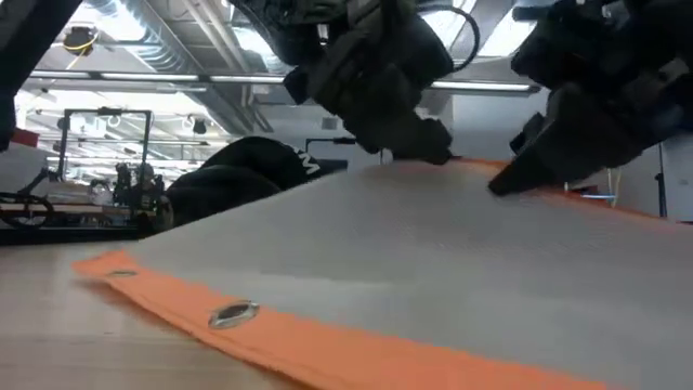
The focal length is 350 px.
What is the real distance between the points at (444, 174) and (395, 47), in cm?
11.9
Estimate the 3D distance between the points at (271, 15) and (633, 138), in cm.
31.8
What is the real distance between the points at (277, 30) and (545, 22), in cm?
23.6
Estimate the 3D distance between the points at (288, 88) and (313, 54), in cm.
4.4
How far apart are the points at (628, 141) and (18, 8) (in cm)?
55.5
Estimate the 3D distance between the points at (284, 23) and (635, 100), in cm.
29.2
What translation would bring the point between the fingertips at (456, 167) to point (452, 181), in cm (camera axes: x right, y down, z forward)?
0.5, 1.0, 2.8
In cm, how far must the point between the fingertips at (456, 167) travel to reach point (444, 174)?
3.2
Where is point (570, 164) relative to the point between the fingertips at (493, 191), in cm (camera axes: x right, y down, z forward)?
4.2, -1.7, -1.8
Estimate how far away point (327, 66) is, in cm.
24.3
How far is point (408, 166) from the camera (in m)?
0.328
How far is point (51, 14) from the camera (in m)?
0.386
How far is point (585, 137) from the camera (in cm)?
22.8
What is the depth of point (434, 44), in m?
0.300
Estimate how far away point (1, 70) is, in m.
0.372
